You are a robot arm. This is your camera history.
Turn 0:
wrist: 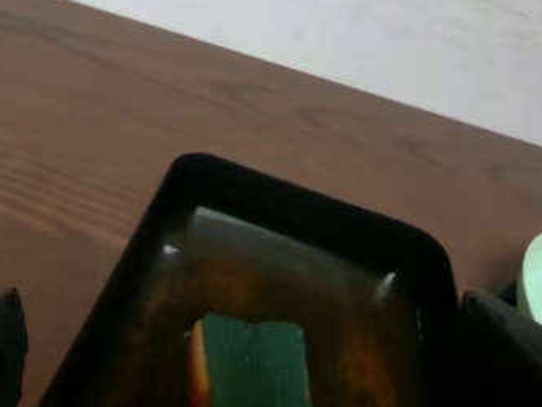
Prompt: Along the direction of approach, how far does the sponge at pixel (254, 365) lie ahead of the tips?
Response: Projected onto the approach axis, the distance from the fingertips to the sponge at pixel (254, 365) comes to 4 inches.

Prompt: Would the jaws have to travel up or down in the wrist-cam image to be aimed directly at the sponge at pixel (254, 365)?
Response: To aim directly at the sponge at pixel (254, 365), the end effector must shift, in its own camera frame, down.

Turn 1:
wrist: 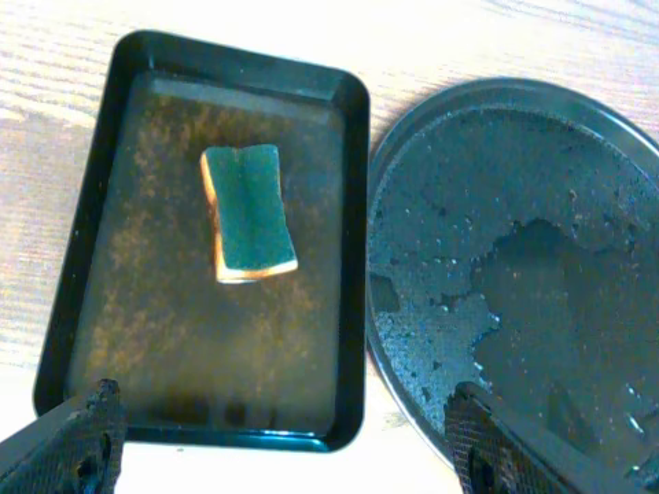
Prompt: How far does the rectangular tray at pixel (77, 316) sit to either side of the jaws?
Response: To line the gripper up with the rectangular tray at pixel (77, 316), it needs to move 5 inches left.

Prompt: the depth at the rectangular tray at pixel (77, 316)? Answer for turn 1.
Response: The camera sees the rectangular tray at pixel (77, 316) at a depth of 11 inches.

